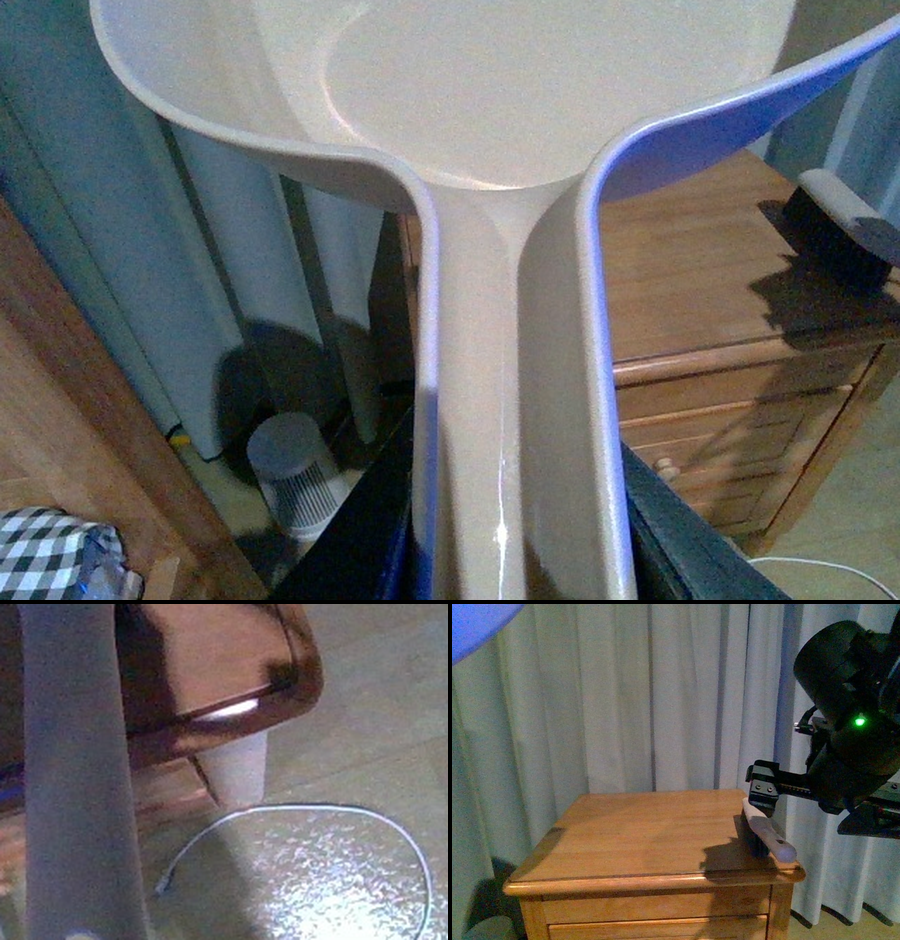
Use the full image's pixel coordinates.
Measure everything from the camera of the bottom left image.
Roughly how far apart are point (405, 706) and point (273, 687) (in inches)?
21.22

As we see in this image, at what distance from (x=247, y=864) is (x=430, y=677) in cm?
27.2

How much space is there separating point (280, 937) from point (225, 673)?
0.53m

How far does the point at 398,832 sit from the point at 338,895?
3.49 inches

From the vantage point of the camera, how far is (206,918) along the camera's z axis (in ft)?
2.35

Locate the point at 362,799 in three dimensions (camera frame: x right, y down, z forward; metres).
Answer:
(0.139, 0.028, 0.722)

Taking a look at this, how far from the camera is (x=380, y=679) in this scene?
0.74 metres

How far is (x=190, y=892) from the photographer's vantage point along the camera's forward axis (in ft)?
2.36

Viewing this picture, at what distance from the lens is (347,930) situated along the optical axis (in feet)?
2.32

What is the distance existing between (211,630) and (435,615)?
0.58 m

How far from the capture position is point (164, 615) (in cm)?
23.1

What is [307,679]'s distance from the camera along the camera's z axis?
228mm

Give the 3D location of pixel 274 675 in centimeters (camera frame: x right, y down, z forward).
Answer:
(1.6, -3.1, 22.5)

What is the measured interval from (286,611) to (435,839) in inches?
20.93

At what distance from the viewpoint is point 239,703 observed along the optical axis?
225 millimetres

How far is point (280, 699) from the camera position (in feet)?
0.74

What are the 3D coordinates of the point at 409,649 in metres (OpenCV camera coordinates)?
(0.192, -0.129, 0.745)

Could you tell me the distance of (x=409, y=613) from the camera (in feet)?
2.46
